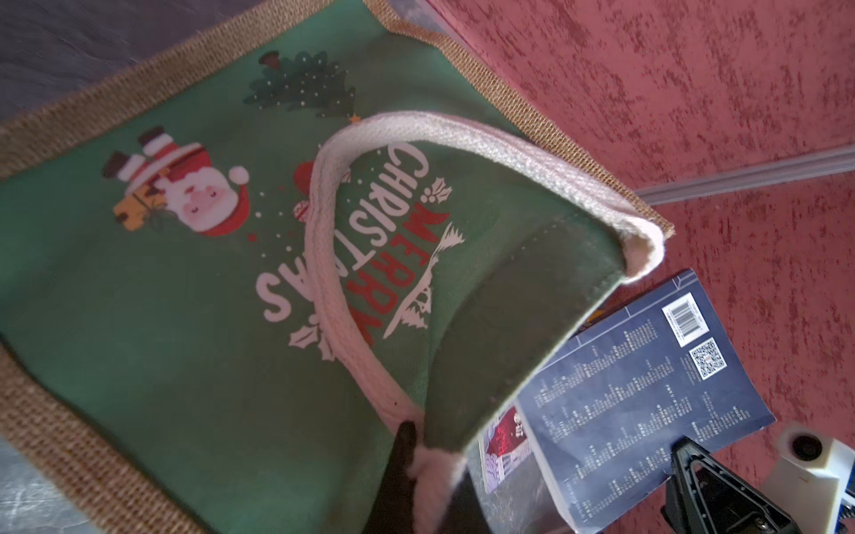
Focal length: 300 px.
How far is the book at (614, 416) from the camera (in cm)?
25.0
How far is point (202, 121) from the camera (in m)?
0.17
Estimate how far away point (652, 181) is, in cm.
74.9
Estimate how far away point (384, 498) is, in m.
0.06
